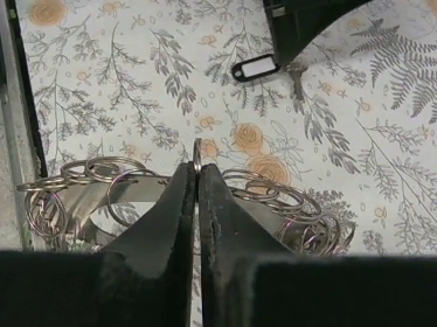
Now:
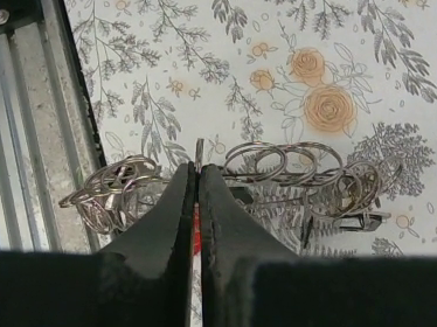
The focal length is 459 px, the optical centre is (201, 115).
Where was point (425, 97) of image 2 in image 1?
[347, 169]
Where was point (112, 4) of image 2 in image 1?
[74, 74]
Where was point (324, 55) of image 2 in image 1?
[262, 130]
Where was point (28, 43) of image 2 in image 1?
out of view
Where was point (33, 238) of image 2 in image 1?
out of view
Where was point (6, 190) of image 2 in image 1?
out of view
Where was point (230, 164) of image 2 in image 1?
hidden
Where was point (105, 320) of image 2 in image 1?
on the gripper
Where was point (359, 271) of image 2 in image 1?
on the gripper
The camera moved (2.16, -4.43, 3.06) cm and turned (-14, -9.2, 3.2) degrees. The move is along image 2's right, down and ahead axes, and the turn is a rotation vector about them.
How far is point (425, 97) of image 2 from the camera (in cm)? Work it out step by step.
In image 1: (347, 169)
Lens distortion: small
With the camera's turn undone = (347, 169) rotated by (14, 9.2, -3.2) degrees = (434, 45)
Shift in y = 45 - 97 = -52 px
Pixels from centre = 45 - 115 = -70 px
Depth = (focal length * move down - pixels from centre * move ahead) / shift = (459 * (-4.43) - (-70) * 3.06) / (-52) = (-2033.37 - (-214.2)) / (-52) = -1819.17 / (-52) = 35.0 cm
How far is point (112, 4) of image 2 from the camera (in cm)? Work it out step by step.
In image 1: (74, 74)
Lens distortion: small
With the camera's turn undone = (74, 74) rotated by (14, 9.2, -3.2) degrees = (141, -35)
Shift in y = -35 - 4 = -39 px
Pixels from centre = -35 - 115 = -150 px
Depth = (focal length * move down - pixels from centre * move ahead) / shift = (459 * (-4.43) - (-150) * 3.06) / (-39) = (-2033.37 - (-459)) / (-39) = -1574.37 / (-39) = 40.4 cm
